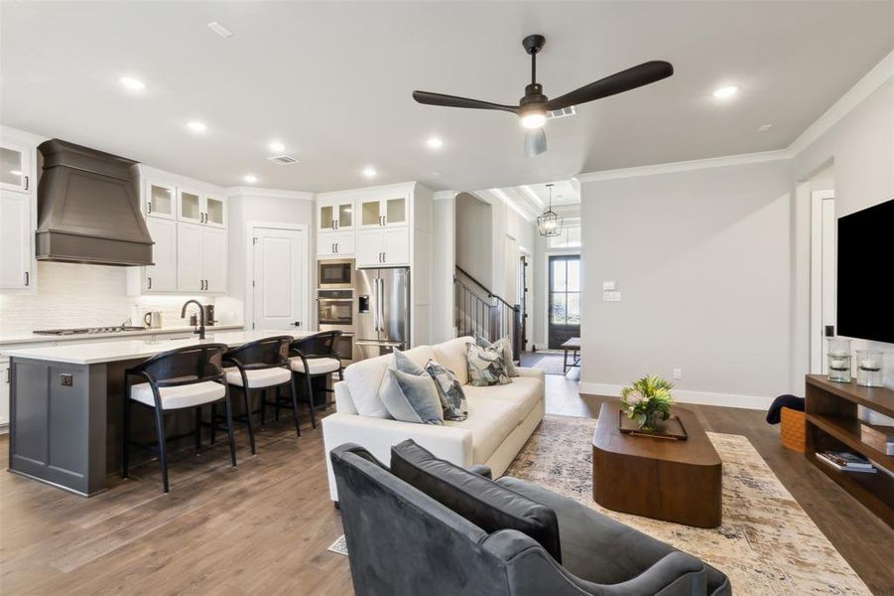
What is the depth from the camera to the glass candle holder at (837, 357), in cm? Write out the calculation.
Edge pixels: (839, 337), (839, 382)
Actual span parallel to the image plane ≈ 32.9 cm
Span in the image = 382 − 337 = 45 px
Focal length ≈ 430 px
Distance = focal length × actual span ÷ span in the image = 430 × 32.9 ÷ 45 = 314.4 cm
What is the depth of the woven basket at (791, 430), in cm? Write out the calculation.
Edge pixels: (793, 409), (793, 451)
Actual span parallel to the image plane ≈ 34.1 cm
Span in the image = 451 − 409 = 42 px
Distance = focal length × actual span ÷ span in the image = 430 × 34.1 ÷ 42 = 349.1 cm
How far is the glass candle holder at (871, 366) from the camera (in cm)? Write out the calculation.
Edge pixels: (869, 349), (869, 387)
Actual span parallel to the image plane ≈ 26.0 cm
Span in the image = 387 − 349 = 38 px
Distance = focal length × actual span ÷ span in the image = 430 × 26.0 ÷ 38 = 294.2 cm
